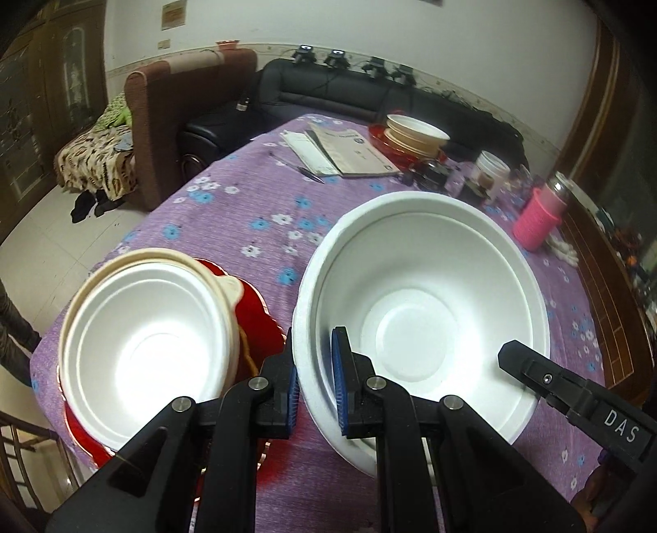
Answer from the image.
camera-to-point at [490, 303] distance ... 139mm.
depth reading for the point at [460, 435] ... 51mm.
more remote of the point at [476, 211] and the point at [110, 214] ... The point at [110, 214].
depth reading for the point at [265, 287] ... 261mm.
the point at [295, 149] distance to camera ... 466mm.
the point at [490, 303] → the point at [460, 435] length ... 119mm.
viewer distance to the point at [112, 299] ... 147mm.
